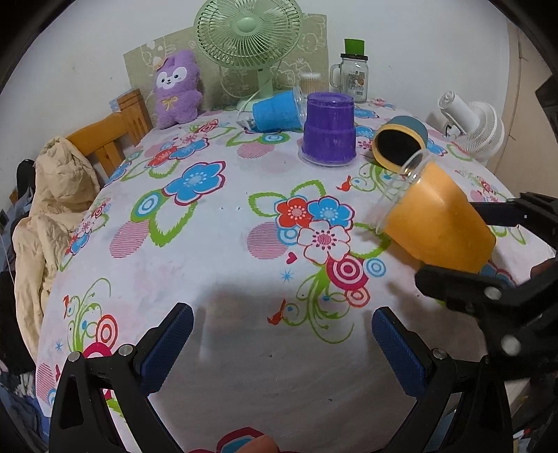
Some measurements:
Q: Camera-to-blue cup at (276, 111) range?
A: 28.4cm
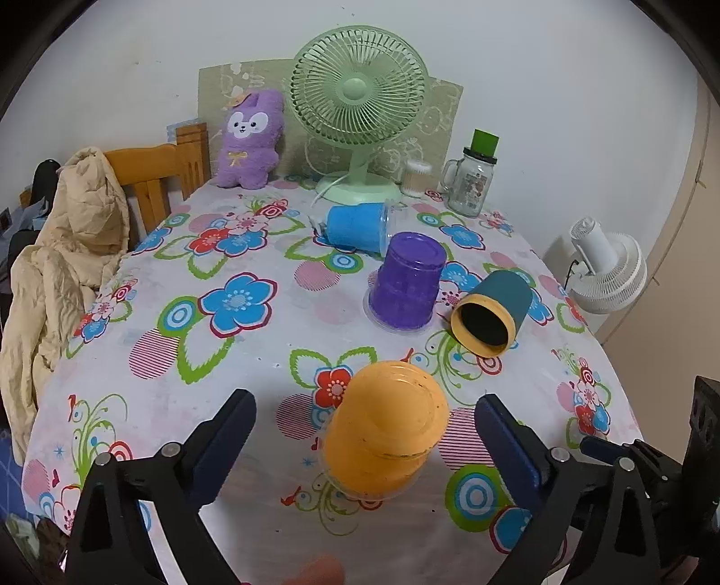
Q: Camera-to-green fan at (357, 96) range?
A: 30.7cm
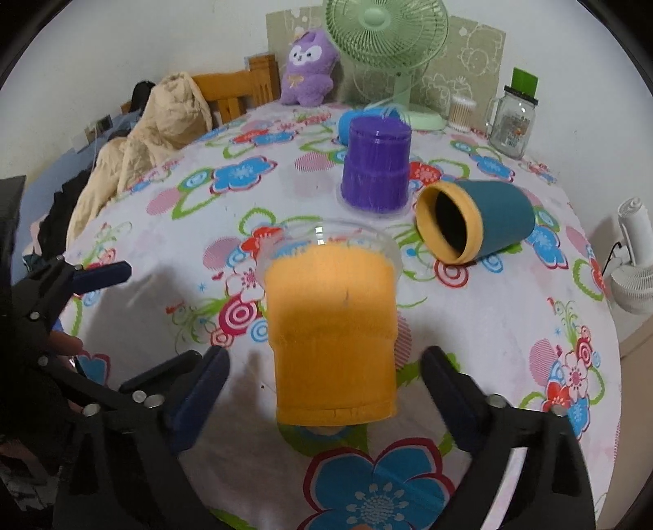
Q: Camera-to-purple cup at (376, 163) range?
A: 18.4cm
